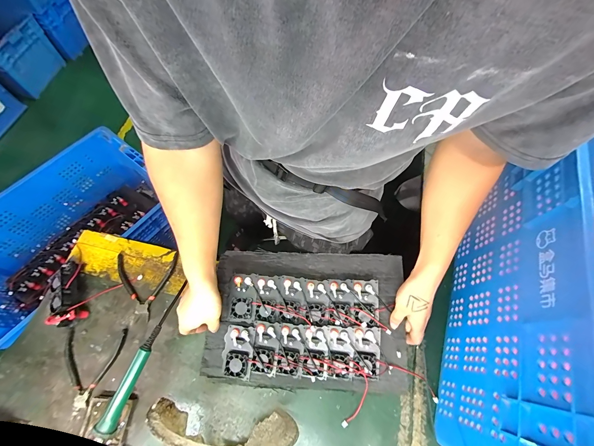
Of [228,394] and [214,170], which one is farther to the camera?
[228,394]

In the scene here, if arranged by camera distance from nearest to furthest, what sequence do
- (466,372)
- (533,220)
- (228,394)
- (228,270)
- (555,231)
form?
1. (555,231)
2. (533,220)
3. (466,372)
4. (228,394)
5. (228,270)

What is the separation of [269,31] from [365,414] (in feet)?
1.90

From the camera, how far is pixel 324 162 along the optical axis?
0.30 metres

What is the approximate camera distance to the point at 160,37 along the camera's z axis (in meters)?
0.21

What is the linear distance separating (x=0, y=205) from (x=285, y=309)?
91.2cm

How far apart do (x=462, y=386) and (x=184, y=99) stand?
56.9 centimetres

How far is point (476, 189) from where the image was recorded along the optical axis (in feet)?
1.23

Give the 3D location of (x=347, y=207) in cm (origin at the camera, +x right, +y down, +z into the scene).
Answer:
(8.5, -2.6, 45.3)

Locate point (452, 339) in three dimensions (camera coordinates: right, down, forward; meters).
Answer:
(0.292, 0.218, 0.500)

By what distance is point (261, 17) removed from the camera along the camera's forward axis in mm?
179

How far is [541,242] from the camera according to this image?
367 mm

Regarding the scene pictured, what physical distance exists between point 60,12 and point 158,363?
2.29 meters

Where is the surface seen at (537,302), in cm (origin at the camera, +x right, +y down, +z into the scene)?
(31.0, 10.2, 34.4)

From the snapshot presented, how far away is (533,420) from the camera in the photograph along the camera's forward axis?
0.30 metres

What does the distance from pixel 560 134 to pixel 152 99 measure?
15.16 inches

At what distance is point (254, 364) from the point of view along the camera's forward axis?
19.35 inches

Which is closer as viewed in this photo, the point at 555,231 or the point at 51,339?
the point at 555,231

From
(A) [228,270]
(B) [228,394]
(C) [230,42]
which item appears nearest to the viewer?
(C) [230,42]

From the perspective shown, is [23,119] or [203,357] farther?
[23,119]

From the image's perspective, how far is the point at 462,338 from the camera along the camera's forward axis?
18.62 inches

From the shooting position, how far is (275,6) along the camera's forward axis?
16.9cm

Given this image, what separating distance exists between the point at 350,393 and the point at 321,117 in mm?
492
